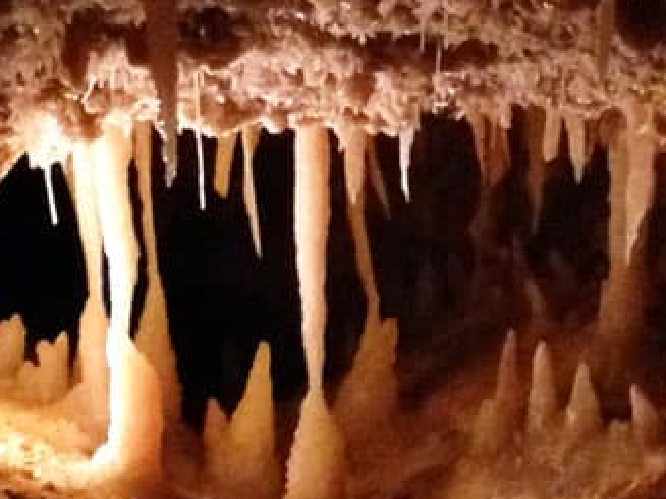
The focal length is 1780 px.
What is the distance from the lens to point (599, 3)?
14.3ft

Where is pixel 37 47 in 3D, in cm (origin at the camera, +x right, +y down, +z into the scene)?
(-76, -52, 461)

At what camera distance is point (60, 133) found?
520 centimetres

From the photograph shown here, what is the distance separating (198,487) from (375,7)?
2902mm

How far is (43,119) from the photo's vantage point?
5069 mm

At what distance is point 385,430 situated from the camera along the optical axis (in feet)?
25.6

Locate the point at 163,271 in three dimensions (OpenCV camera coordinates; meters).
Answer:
(-0.94, 0.12, 10.07)

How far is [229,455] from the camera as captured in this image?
7.16 m

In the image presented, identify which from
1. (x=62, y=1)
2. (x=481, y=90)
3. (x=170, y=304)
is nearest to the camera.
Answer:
(x=62, y=1)

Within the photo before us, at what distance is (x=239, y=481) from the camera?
7.04 meters

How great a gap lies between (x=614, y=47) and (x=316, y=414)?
8.56 ft

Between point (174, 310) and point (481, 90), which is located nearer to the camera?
point (481, 90)

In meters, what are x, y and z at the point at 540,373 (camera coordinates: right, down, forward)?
(0.82, 0.49, 7.05)

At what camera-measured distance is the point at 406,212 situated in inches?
365

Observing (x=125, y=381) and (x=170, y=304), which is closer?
(x=125, y=381)

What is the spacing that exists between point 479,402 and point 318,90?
263 cm

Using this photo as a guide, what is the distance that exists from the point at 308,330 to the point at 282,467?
819 millimetres

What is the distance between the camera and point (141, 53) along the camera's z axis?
4712mm

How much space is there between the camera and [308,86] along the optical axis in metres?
5.36

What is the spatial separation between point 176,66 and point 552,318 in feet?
13.9

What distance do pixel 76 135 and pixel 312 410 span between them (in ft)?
6.71

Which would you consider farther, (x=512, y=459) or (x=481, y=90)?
(x=512, y=459)

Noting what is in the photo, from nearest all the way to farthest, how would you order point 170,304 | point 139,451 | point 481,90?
1. point 481,90
2. point 139,451
3. point 170,304
